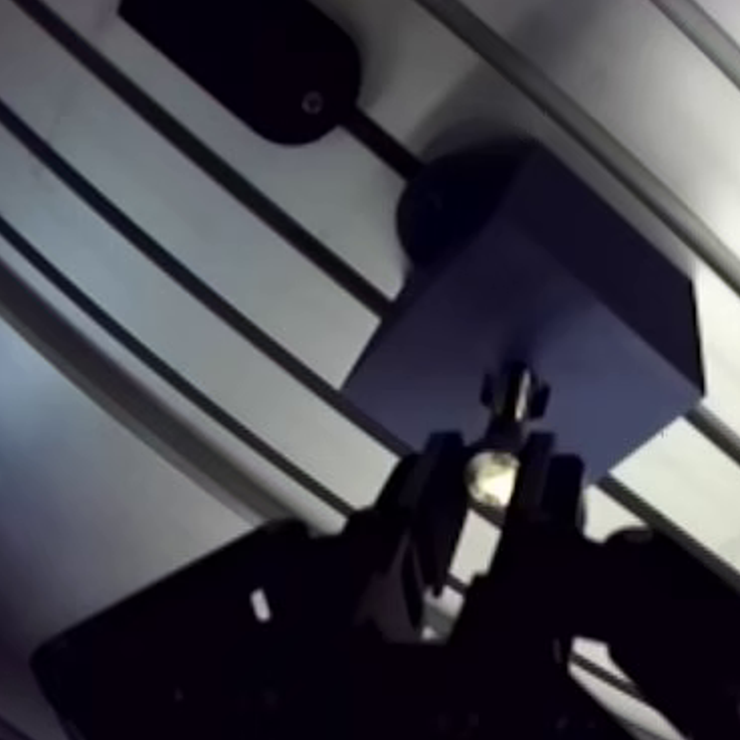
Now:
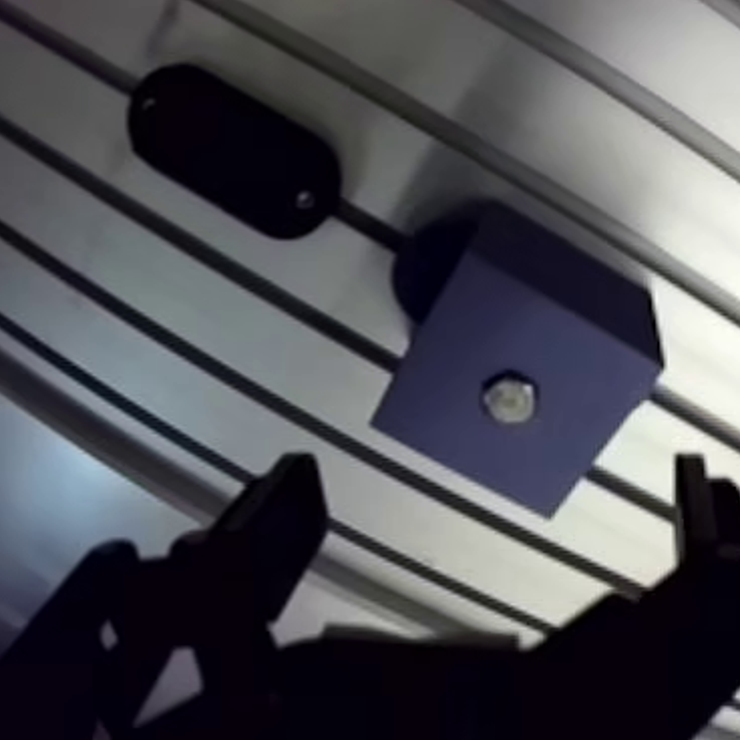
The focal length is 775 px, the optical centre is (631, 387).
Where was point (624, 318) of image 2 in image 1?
[667, 320]
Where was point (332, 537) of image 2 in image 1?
[280, 476]
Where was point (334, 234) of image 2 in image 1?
[340, 147]
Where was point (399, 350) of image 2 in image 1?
[390, 292]
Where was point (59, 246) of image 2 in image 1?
[25, 105]
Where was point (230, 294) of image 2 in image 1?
[207, 192]
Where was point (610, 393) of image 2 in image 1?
[636, 409]
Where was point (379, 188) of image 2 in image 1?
[402, 102]
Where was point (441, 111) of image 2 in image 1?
[495, 28]
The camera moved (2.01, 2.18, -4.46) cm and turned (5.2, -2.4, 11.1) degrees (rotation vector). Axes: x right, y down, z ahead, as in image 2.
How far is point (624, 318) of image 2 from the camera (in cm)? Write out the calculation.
Match in image 1: (667, 320)
Lens distortion: small
Corrected for the turn = (667, 320) rotated by (-5.2, 2.4, -11.1) degrees = (692, 381)
Shift in x = 692 − 624 = 68 px
Pixels from centre = 692 − 631 = 61 px
Depth = (focal length × move right − pixels from centre × move ahead) ÷ shift = (775 × 2.01 − 61 × (-4.46)) ÷ 68 = (1557.75 − (-272.06)) ÷ 68 = 1829.81 ÷ 68 = 26.9 cm
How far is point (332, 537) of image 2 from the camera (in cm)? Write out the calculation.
Match in image 1: (280, 476)
Lens distortion: too large to triangulate
Depth ≈ 37.2 cm
